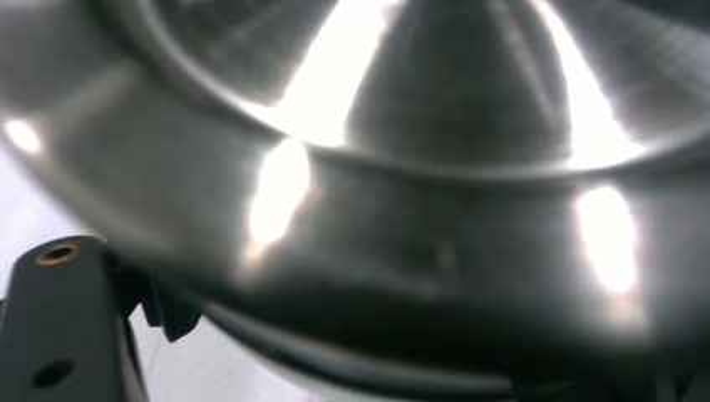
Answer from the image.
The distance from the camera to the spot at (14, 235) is 224 millimeters.
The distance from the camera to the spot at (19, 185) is 242 millimeters.
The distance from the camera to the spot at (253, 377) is 196 millimeters.
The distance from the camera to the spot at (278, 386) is 195 millimeters.
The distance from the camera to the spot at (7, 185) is 241 millimeters.
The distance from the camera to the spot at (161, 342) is 200 millimeters.
